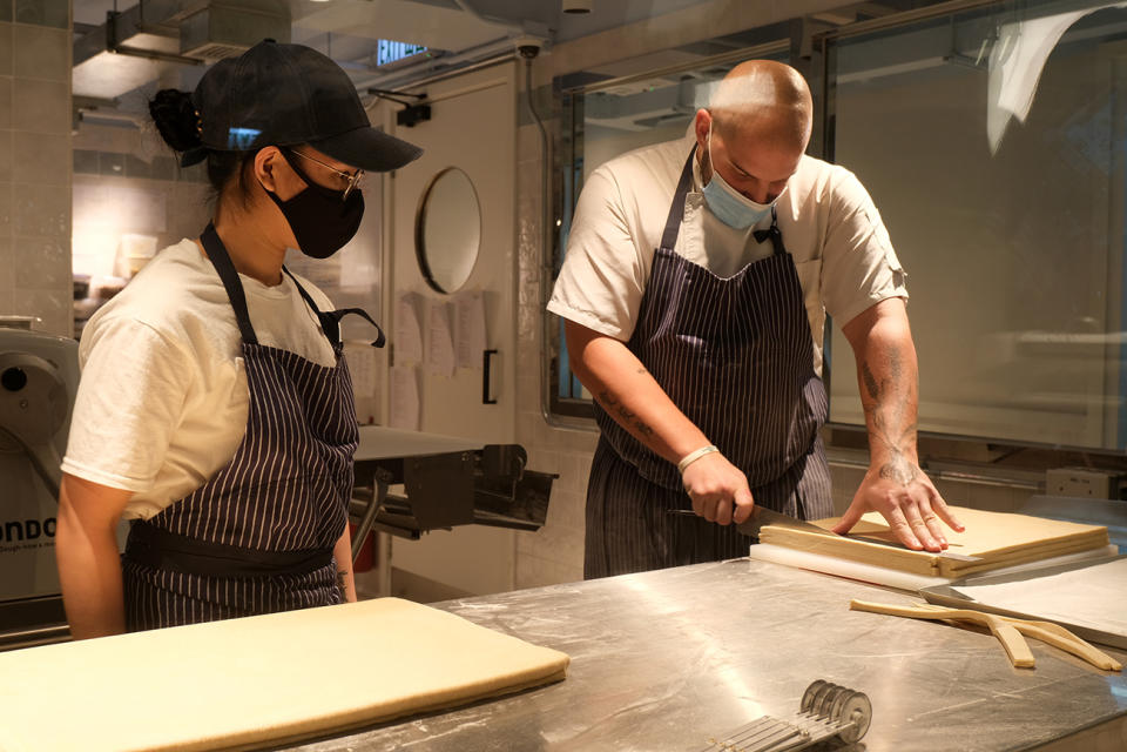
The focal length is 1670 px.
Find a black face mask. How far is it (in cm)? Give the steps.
Pixel: (321, 216)
Endpoints: (267, 190), (351, 237)
Apparent size = sqrt((351 - 267)**2 + (237 - 190)**2) = 96 px
Real size ~ 12.3 cm
Depth = focal length * real size / apparent size = 1670 * 12.3 / 96 = 214.0 cm
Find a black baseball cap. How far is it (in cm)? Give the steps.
Pixel: (290, 109)
Endpoints: (196, 86), (422, 149)
Apparent size = sqrt((422 - 196)**2 + (149 - 86)**2) = 235 px
Real size ~ 29.3 cm
Depth = focal length * real size / apparent size = 1670 * 29.3 / 235 = 208.2 cm
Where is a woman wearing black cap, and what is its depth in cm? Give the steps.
Pixel: (225, 367)
Endpoints: (169, 625), (301, 47)
Apparent size = sqrt((301 - 169)**2 + (625 - 47)**2) = 593 px
Real size ~ 73.3 cm
Depth = focal length * real size / apparent size = 1670 * 73.3 / 593 = 206.4 cm
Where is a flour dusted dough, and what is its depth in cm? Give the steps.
Pixel: (973, 542)
Endpoints: (760, 539), (1107, 539)
Apparent size = 1107 - 760 = 347 px
Real size ~ 46.1 cm
Depth = focal length * real size / apparent size = 1670 * 46.1 / 347 = 221.9 cm
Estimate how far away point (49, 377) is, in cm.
254.5
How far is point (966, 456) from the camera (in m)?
3.25
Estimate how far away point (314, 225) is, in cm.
212.6
